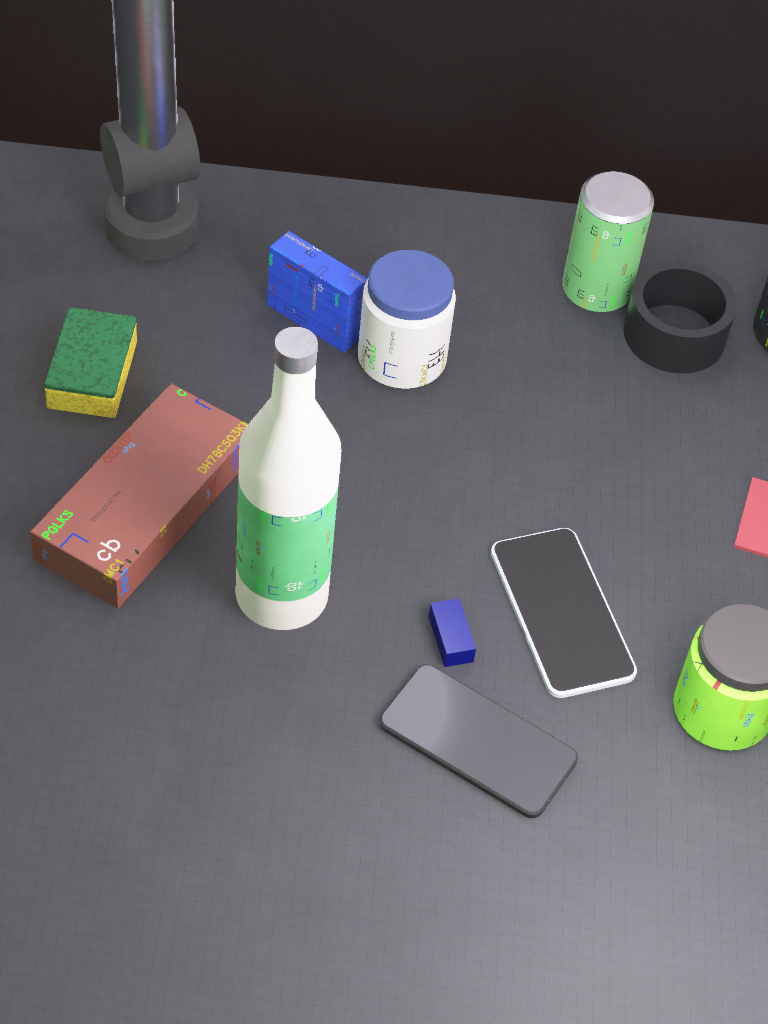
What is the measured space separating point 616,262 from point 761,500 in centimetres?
25.5

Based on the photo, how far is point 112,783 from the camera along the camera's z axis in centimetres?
151.2

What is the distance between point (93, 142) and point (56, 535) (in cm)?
75.8

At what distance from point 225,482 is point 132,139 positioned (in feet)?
1.063

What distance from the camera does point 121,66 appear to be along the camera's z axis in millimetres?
1706

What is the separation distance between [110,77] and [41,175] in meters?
0.280

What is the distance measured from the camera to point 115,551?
1.595 meters

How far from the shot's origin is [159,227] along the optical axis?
182.8cm

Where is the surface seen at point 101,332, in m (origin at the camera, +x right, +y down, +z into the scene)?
(-0.248, -0.157, 1.747)

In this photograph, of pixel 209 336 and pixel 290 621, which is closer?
pixel 290 621

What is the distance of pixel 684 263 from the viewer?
1831mm

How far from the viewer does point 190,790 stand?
4.963 feet

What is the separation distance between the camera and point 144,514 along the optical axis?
5.314ft

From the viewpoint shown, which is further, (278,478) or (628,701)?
(628,701)

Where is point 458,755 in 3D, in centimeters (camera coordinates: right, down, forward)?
(5.8, 18.8, 153.9)

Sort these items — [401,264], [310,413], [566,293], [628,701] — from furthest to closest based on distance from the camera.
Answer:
[566,293], [401,264], [628,701], [310,413]

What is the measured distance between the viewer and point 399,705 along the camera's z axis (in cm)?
156.3
